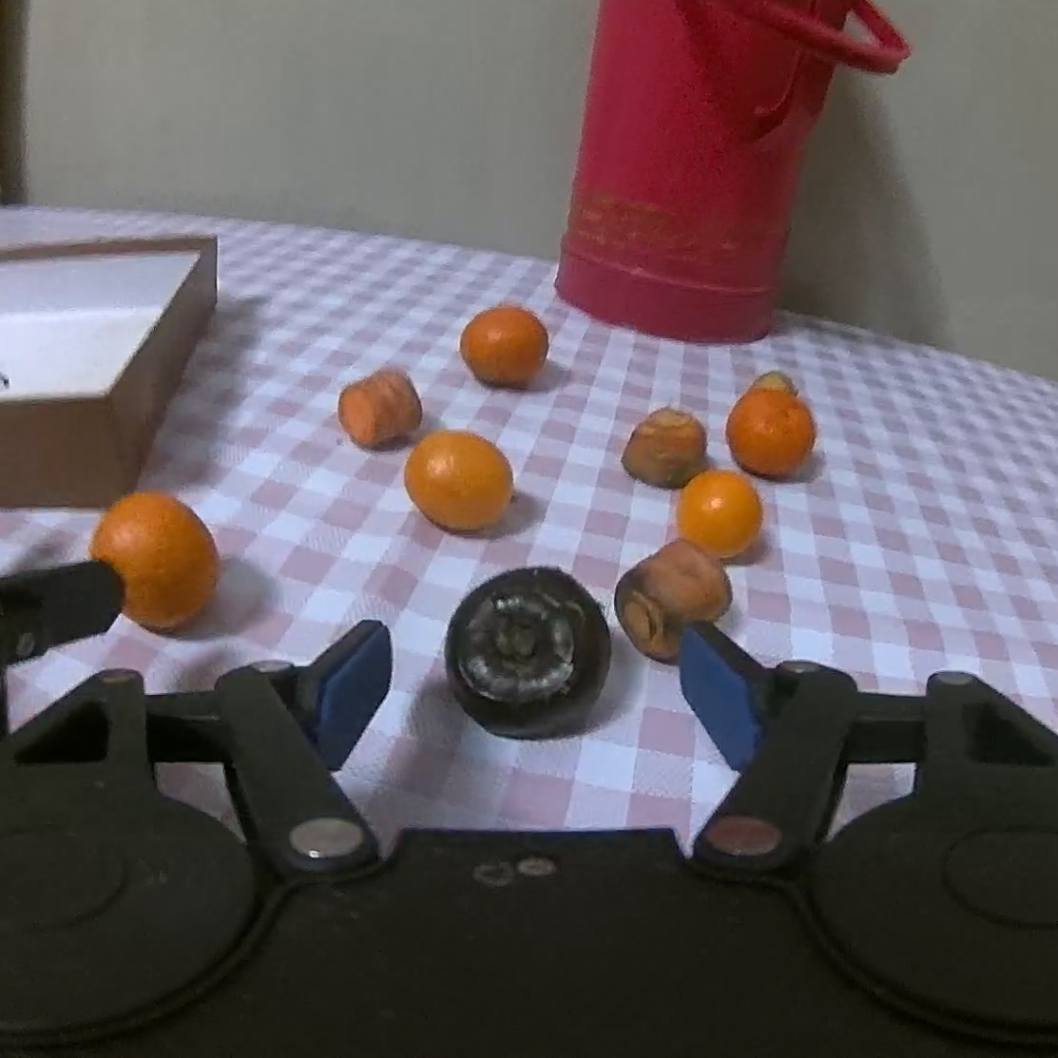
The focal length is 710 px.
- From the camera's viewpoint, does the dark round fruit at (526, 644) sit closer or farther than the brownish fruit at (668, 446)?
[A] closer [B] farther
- A
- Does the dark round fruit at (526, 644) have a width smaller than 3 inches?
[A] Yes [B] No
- A
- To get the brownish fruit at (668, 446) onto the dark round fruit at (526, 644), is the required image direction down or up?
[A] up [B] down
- B
